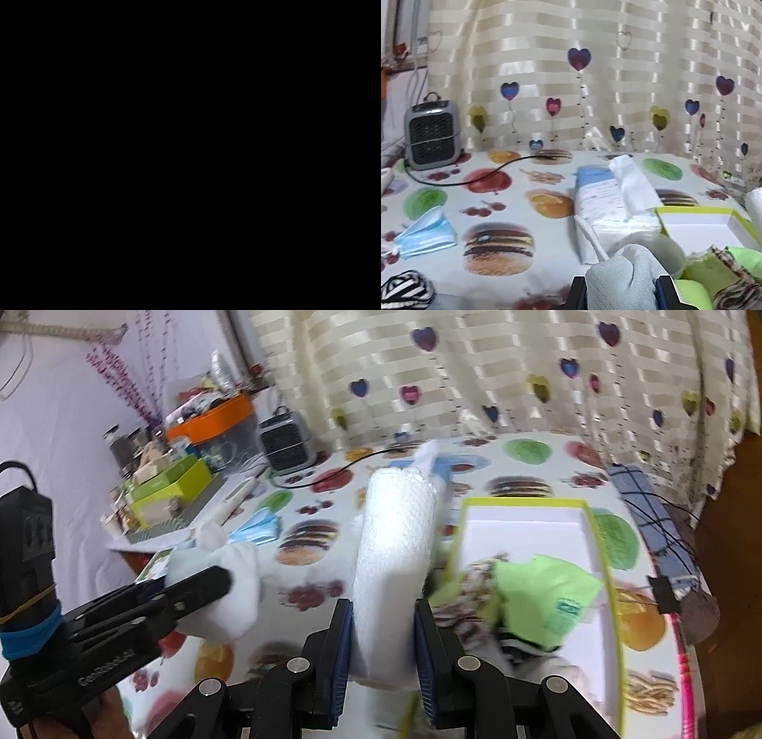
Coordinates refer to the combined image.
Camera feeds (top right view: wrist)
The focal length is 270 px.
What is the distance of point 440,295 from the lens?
0.236 meters

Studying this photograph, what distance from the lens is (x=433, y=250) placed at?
29.2cm

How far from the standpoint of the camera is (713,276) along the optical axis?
203 millimetres

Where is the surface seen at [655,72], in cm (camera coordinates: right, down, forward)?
(22.1, -23.8, 68.9)

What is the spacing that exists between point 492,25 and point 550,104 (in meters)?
0.258

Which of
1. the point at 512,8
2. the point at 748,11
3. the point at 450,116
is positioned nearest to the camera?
the point at 450,116

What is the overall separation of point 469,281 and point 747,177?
3.249 feet

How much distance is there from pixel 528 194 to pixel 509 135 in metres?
0.282

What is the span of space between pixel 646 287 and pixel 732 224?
0.362 m

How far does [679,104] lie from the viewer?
0.700 meters

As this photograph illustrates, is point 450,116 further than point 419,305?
Yes

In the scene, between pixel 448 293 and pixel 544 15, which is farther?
pixel 544 15

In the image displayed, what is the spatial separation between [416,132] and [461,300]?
354 millimetres

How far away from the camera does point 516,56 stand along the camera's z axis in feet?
2.006

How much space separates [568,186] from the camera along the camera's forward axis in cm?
46.6

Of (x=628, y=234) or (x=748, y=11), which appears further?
(x=748, y=11)

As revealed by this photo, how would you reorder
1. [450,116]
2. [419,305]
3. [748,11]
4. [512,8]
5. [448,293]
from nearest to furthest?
[419,305]
[448,293]
[450,116]
[512,8]
[748,11]

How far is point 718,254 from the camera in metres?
0.246

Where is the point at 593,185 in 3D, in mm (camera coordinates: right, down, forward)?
(28, 39, 341)

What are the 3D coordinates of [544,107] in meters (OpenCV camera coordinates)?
(-0.071, -0.123, 0.671)

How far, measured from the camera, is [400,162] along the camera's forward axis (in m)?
0.532

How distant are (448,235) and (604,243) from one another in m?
0.194

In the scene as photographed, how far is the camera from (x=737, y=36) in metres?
0.652
